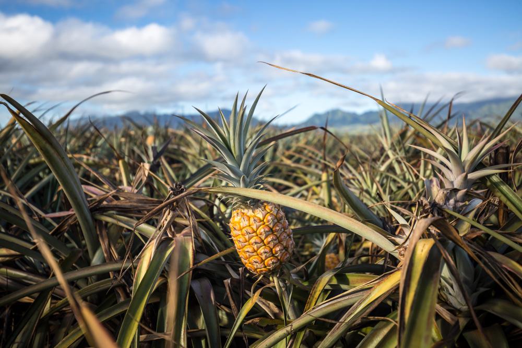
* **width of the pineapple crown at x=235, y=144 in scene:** 165 mm
